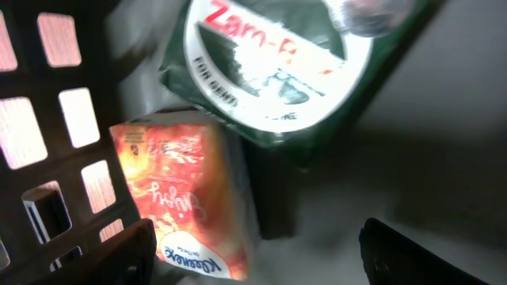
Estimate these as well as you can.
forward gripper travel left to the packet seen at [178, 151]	14 mm.
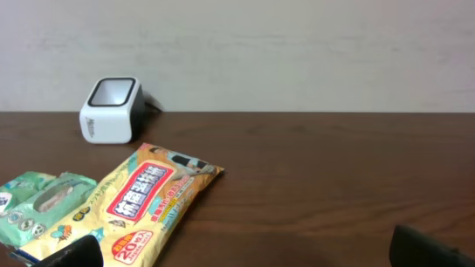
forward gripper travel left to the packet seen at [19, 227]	161 mm.
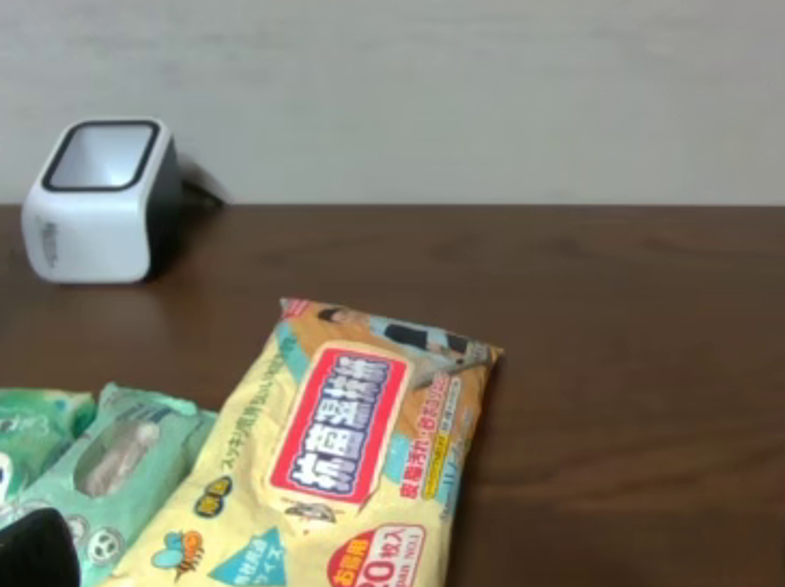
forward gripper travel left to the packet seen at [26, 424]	193 mm.
